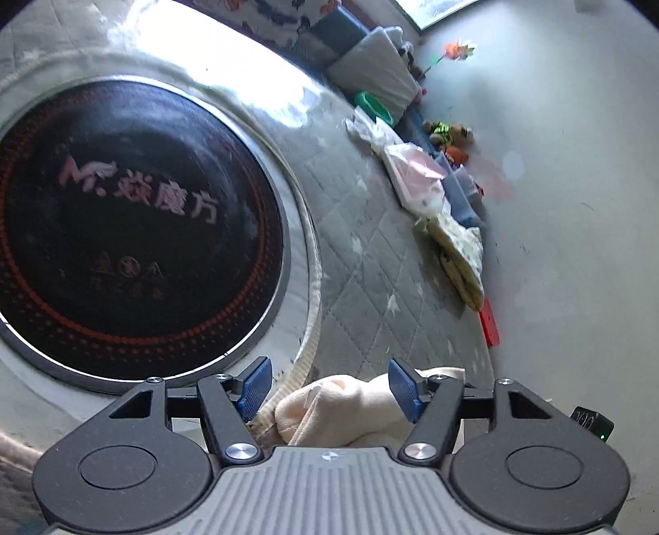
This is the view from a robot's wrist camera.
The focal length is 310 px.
### need distance point [278, 171] to point [238, 386]
Give it in mm. Format: JSON
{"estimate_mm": 251}

### Estimate the camera's range to point [349, 319]. Give it in mm. Format: JSON
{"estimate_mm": 278}

### What depth does the camera see point [456, 363] at, in mm? Format: JSON
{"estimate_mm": 443}

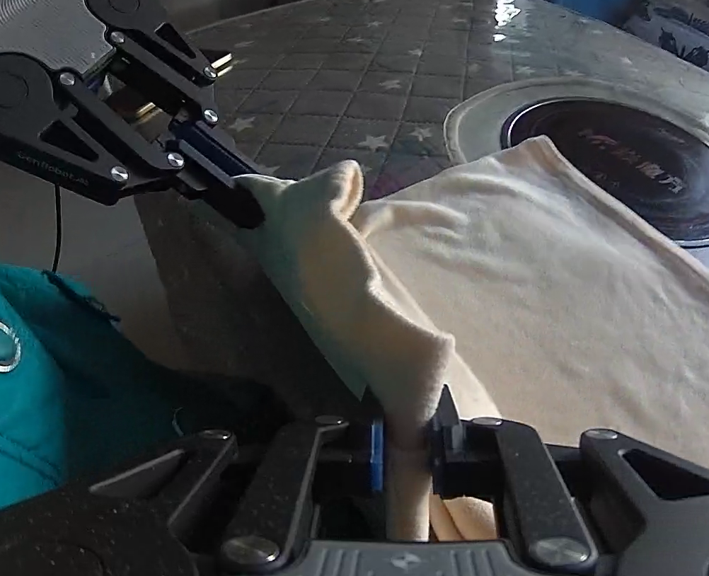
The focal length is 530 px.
### need distance point [8, 3] to point [220, 567]
Give it in mm. Format: JSON
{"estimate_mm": 260}

### Estimate the camera's range to point [8, 3]. Give it in mm. Format: JSON
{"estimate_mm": 185}

### What depth does the camera see point [220, 567] at, in mm? Format: JSON
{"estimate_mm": 56}

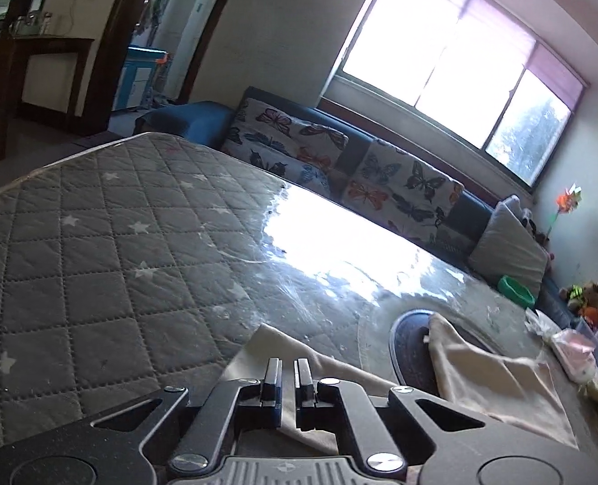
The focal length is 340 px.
### need distance point [360, 297] to point [315, 158]
Give it in mm. Format: JSON
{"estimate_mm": 1505}

### Estimate the camera's range to point [544, 151]. Give it in mm. Format: JSON
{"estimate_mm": 2457}

### What depth does the camera see point [526, 297] at, in mm? Format: JSON
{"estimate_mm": 1647}

